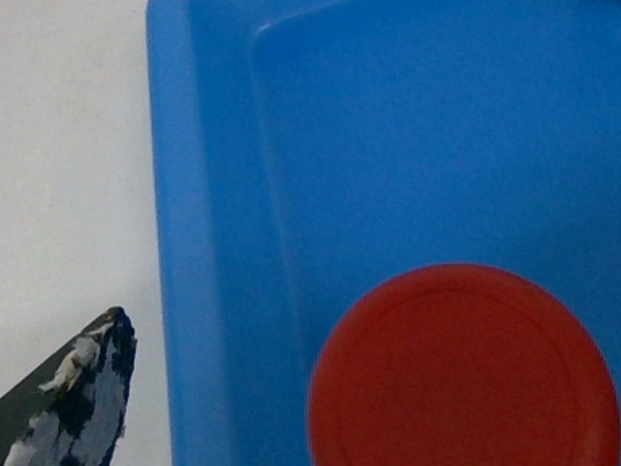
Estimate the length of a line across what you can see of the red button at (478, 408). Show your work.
Real size ≈ 3.8 cm
Edge pixels: (308, 408), (618, 408)
Size in the image = 618 - 308 = 310 px
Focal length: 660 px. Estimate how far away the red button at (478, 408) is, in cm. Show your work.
Depth = focal length * real size / size in the image = 660 * 3.8 / 310 = 8.1 cm
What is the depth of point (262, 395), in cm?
14.2
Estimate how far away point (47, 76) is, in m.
0.24
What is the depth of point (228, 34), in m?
0.21
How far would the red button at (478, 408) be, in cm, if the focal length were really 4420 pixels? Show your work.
Depth = focal length * real size / size in the image = 4420 * 3.8 / 310 = 54.2 cm
